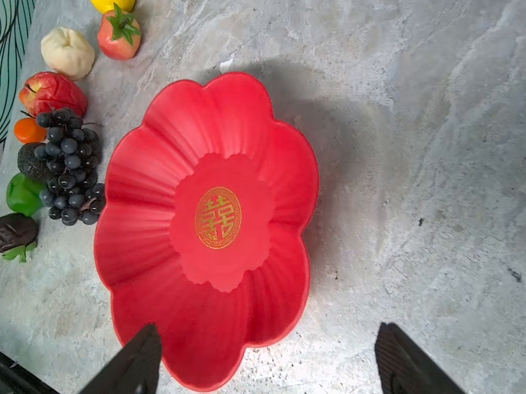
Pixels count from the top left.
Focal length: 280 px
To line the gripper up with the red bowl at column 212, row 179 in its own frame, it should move 0.057m left and 0.048m down.
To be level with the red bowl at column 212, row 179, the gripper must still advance 0.209m.
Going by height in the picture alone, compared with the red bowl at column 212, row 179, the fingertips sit lower.
